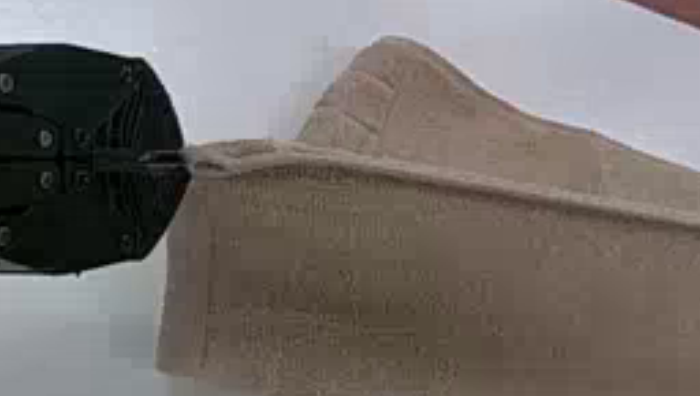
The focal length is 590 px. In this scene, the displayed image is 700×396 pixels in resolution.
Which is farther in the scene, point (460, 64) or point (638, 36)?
point (638, 36)

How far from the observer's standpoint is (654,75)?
46.4 cm

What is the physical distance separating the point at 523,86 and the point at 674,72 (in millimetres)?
171

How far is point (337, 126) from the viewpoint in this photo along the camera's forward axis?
32.0 centimetres

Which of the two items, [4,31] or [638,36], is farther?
[638,36]

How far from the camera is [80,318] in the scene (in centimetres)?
24.2

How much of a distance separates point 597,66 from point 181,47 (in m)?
0.308

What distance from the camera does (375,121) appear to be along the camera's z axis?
0.332 m

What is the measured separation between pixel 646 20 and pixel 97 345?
0.499m

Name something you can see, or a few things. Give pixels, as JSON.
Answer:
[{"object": "towel", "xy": [515, 312]}]

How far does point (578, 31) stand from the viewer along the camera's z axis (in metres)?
0.462

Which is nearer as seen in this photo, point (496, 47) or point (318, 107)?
point (318, 107)

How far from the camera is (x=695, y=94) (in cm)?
47.0

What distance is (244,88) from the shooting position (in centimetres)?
32.6

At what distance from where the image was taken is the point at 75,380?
0.230 meters

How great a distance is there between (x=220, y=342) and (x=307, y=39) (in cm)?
19.7

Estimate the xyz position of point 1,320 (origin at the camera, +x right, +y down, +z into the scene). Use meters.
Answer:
(-0.131, 0.046, 0.233)

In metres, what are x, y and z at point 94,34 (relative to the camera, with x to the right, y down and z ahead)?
(-0.135, -0.087, 0.315)
